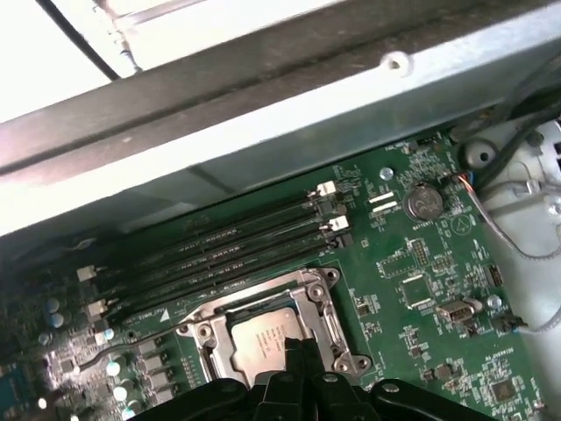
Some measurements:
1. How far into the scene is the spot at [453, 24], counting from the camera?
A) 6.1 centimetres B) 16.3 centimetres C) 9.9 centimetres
A)
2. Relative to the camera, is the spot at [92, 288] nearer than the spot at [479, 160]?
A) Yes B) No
A)
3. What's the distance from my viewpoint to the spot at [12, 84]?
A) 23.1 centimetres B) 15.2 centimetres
A)
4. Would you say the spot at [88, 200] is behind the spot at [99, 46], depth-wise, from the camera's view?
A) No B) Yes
A)
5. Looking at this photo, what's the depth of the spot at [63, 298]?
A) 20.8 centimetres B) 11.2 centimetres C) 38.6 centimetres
A)
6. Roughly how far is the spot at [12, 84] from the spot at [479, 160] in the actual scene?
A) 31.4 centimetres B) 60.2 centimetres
A)
